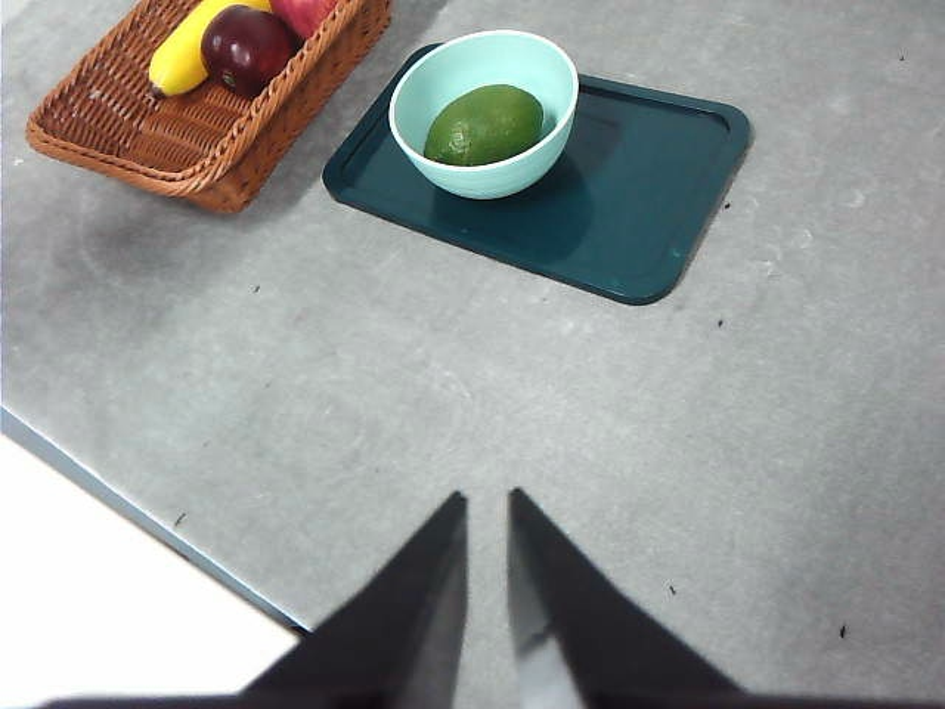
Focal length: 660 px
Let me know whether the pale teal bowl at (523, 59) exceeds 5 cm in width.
Yes.
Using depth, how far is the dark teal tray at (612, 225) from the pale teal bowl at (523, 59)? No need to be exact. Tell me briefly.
~13 cm
